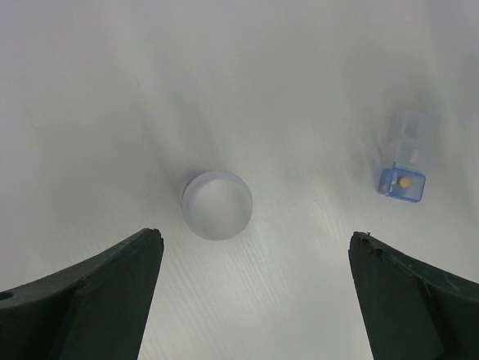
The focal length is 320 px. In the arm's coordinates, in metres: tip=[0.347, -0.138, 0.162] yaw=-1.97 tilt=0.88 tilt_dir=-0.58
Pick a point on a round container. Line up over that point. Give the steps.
Round container: at (217, 200)
Spot straight below the gripper: (236, 225)
Offset right in the image ~ -0.013 m
Offset up in the image ~ 0.015 m
Image right, in the arm's axes = (cos(yaw), sin(yaw)) = (cos(-1.97), sin(-1.97)) = (-0.389, -0.921)
Image up, in the arm's axes = (-sin(yaw), cos(yaw)) = (0.921, -0.389)
Move = offset right * image right + offset up * image up = -0.013 * (-0.389, -0.921) + 0.015 * (0.921, -0.389) = (0.019, 0.006) m
New position = tip + move = (0.347, -0.138) + (0.019, 0.006) = (0.366, -0.132) m
Length of the move = sqrt(0.019**2 + 0.006**2) = 0.01992 m
Lined up before the move (within 0.02 m)? 0.01992 < 0.02, so yes
